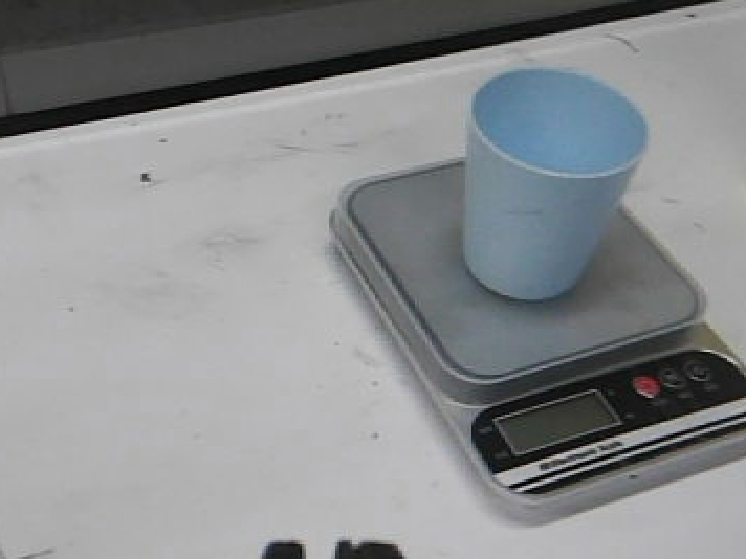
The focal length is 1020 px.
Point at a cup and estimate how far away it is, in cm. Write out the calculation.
Pixel: (558, 137)
Opposite edges: (547, 298), (561, 70)
Apparent span = √((561 - 547)² + (298 - 70)²) = 228 px
Actual span ≈ 10.0 cm
Distance = focal length × actual span / apparent span = 1020 × 10.0 / 228 = 44.7 cm
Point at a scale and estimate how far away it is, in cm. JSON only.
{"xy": [589, 396], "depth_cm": 46.2}
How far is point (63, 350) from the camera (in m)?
0.489
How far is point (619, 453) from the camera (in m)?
0.444
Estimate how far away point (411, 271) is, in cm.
48.9
